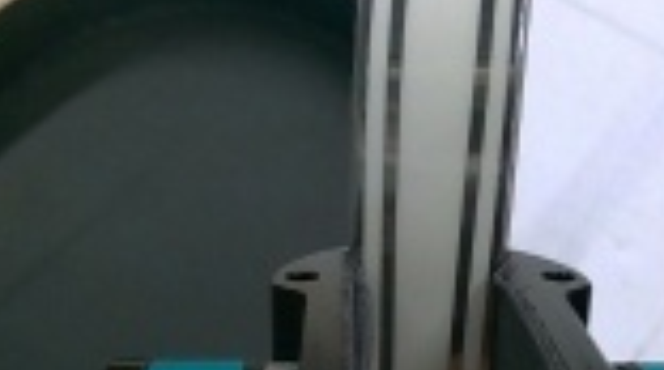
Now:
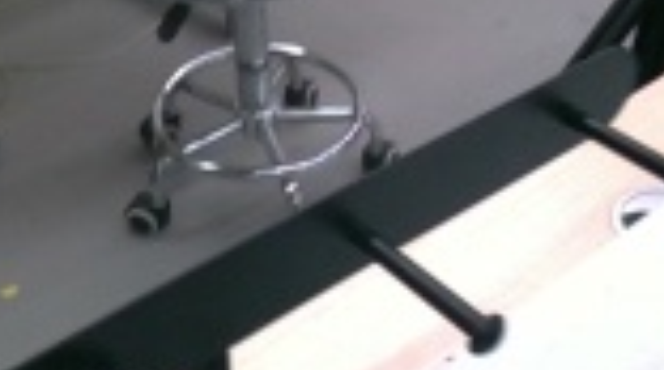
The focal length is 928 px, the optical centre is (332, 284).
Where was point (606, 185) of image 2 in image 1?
out of view
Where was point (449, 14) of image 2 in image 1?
out of view
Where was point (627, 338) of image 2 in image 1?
out of view
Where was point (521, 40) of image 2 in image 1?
out of view
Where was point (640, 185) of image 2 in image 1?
out of view
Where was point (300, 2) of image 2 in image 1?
out of view
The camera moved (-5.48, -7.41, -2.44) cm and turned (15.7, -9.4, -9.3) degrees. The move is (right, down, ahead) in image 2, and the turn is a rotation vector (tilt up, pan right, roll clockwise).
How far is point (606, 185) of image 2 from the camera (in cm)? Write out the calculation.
In image 1: out of view, so can't triangulate
Estimated depth ≈ 50.8 cm
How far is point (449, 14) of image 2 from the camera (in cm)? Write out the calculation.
In image 1: out of view, so can't triangulate
Estimated depth ≈ 190.7 cm
